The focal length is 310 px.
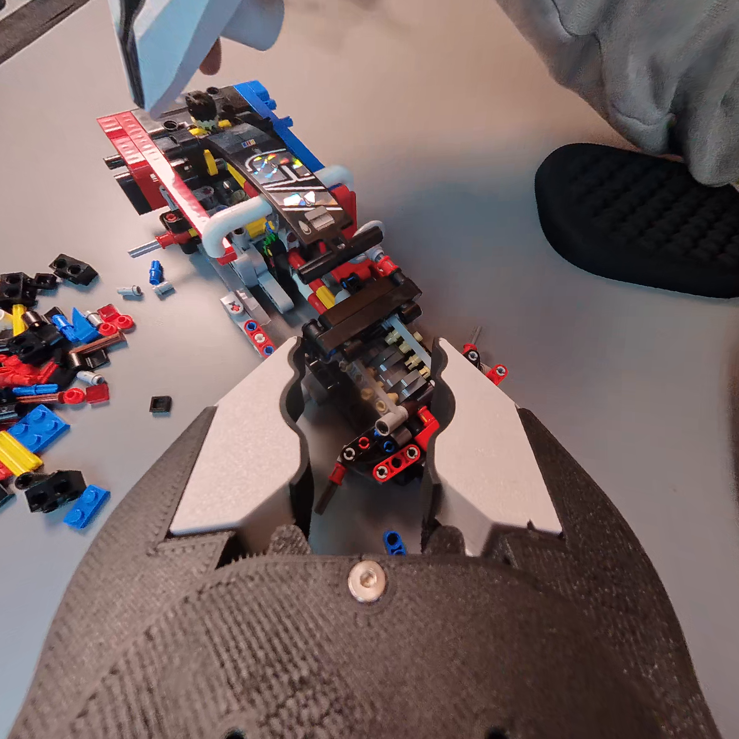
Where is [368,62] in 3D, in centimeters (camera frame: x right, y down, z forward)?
(-0.1, -28.0, 28.3)

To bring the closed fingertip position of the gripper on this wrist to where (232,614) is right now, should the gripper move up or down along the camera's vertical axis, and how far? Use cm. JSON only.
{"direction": "down", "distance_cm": 5.1}

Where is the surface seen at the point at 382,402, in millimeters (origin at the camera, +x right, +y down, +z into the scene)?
(6, 14, 137)

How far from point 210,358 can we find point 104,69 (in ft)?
0.829

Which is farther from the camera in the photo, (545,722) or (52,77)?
(52,77)

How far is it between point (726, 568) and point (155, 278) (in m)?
0.350

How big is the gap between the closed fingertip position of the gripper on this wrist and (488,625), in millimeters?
120

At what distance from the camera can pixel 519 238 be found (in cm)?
23.3

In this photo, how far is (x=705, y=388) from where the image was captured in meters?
0.208

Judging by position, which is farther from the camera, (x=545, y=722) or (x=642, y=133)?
(x=642, y=133)

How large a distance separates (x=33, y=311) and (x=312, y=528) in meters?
0.176

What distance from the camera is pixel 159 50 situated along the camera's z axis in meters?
0.118

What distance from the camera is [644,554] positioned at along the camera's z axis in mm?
58

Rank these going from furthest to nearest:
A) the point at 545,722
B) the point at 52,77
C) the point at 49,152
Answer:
1. the point at 52,77
2. the point at 49,152
3. the point at 545,722

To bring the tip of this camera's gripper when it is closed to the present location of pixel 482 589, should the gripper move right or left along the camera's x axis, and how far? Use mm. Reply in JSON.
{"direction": "right", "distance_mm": 18}

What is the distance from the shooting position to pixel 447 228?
0.741 ft

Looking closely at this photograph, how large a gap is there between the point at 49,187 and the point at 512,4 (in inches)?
11.46

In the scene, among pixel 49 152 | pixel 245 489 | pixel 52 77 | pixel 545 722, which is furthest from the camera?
pixel 52 77

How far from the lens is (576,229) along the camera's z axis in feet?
0.725

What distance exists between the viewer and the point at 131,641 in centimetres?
4.4

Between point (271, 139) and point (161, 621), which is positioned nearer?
point (161, 621)

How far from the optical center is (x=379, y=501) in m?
0.155

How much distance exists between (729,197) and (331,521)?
1.282ft

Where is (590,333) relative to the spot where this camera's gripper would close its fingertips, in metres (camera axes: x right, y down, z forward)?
(0.150, -0.010, 0.058)

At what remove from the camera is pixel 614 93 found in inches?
7.94

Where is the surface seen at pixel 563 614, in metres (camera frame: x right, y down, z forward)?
(0.029, 0.037, 0.047)

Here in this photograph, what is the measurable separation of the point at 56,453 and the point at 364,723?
0.176 m
